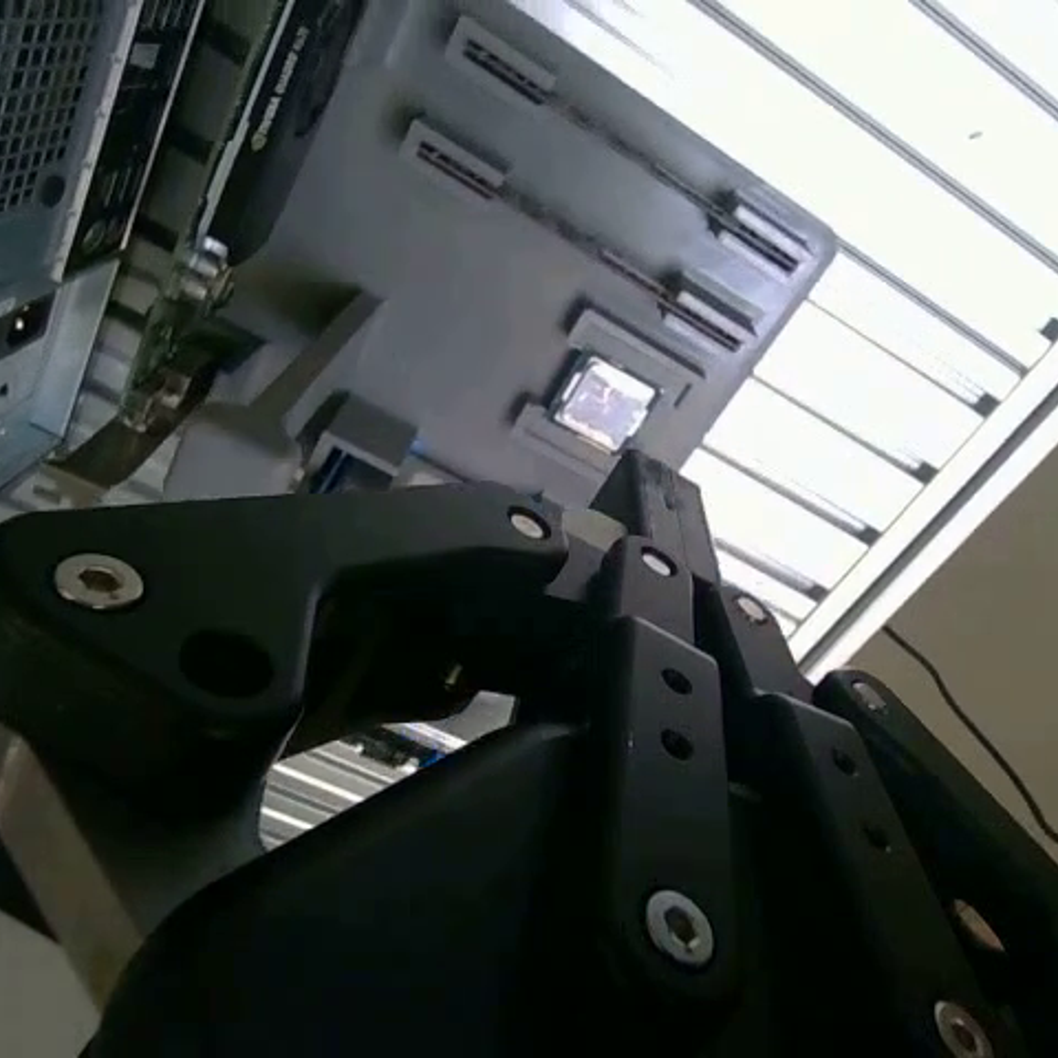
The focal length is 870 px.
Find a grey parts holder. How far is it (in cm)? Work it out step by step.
Position in the image: (536, 221)
Edge pixels: (400, 417), (629, 91)
Size in pixels = sqrt((629 - 400)^2 + (417 - 91)^2) = 398 px
Actual size ≈ 15.8 cm
Depth = focal length * actual size / size in pixels = 870 * 15.8 / 398 = 34.5 cm
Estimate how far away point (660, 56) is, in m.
0.307
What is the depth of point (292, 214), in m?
0.328
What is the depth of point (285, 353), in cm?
35.9
